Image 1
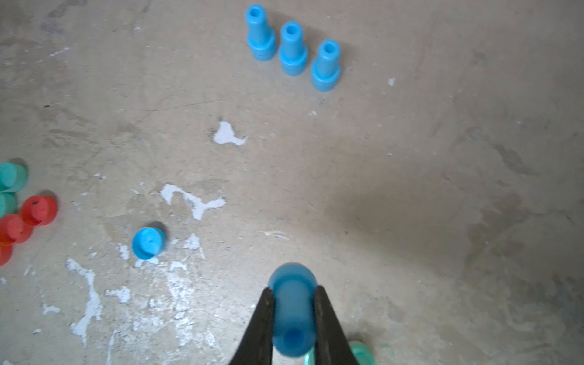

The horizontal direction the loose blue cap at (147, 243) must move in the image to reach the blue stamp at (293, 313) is right.
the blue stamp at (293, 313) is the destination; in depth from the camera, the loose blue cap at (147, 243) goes closer
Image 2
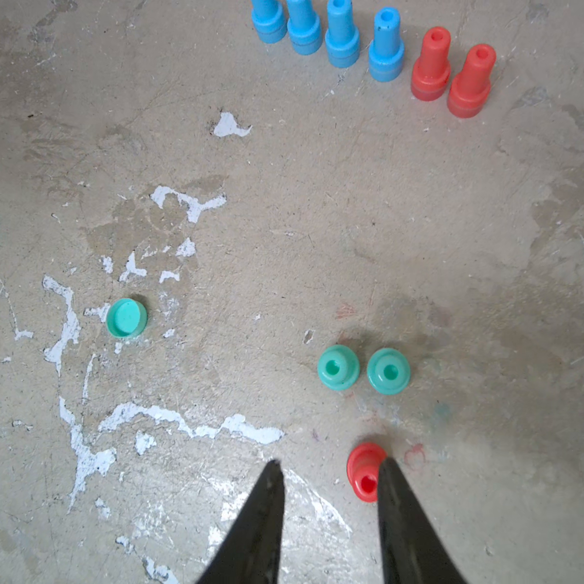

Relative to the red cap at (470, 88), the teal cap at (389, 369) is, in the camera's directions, 6 centimeters left, 17 centimeters down and 4 centimeters back.
